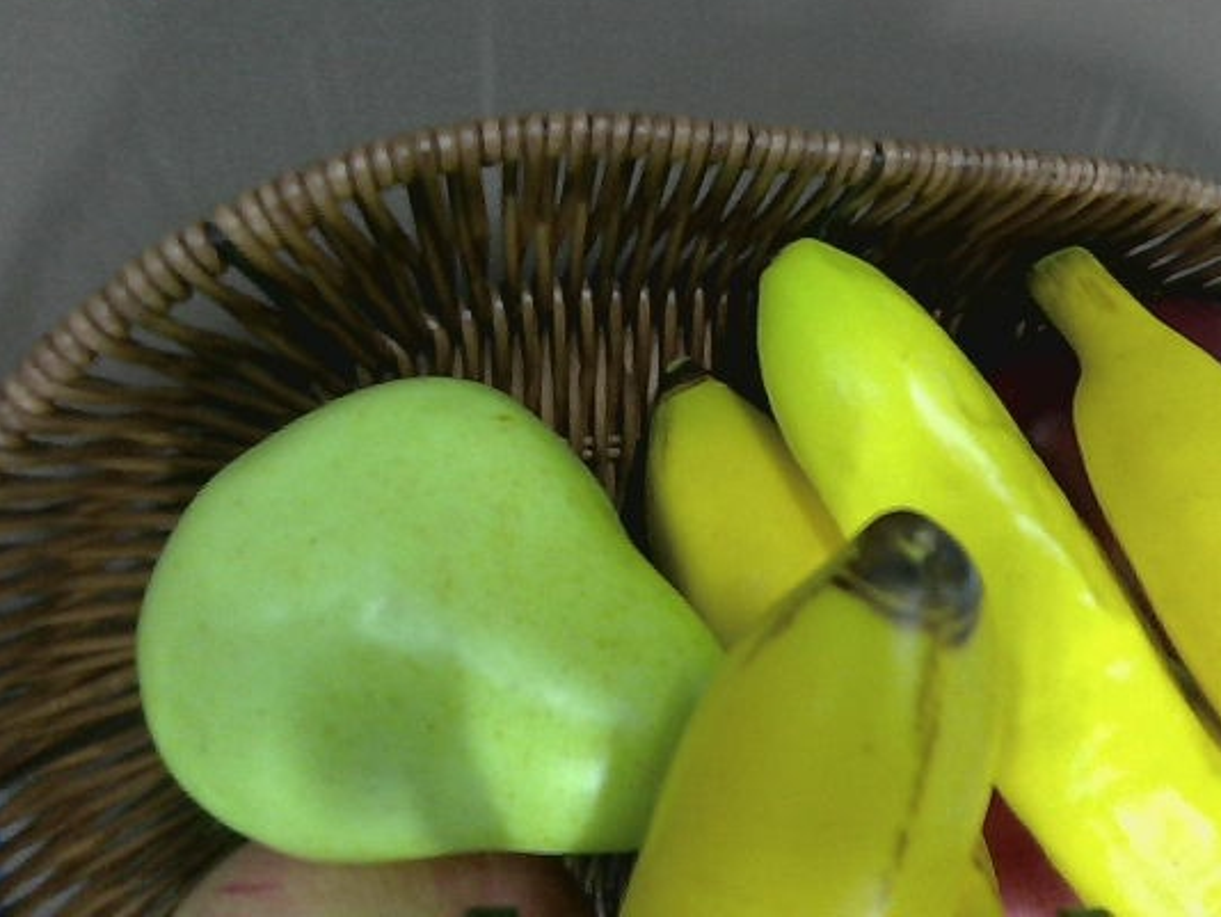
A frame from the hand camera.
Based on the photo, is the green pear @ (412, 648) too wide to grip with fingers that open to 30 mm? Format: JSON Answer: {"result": true}
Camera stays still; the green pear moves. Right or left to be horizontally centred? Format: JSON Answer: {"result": "right"}
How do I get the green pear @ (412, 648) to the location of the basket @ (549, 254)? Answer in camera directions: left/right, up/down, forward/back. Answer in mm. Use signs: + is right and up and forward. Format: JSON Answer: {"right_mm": 13, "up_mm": 58, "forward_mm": 45}
